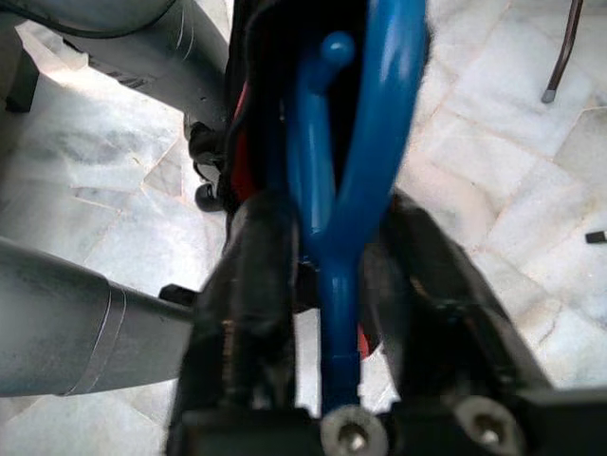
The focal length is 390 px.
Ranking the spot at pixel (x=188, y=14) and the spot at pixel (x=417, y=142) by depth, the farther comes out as the spot at pixel (x=417, y=142).
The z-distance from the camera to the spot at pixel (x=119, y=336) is 0.279 m.
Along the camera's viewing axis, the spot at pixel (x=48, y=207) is 0.920 m out.
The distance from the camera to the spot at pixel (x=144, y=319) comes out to 0.302 m.
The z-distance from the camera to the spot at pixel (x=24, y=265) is 0.231 m.
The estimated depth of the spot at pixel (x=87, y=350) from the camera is 0.260 m.
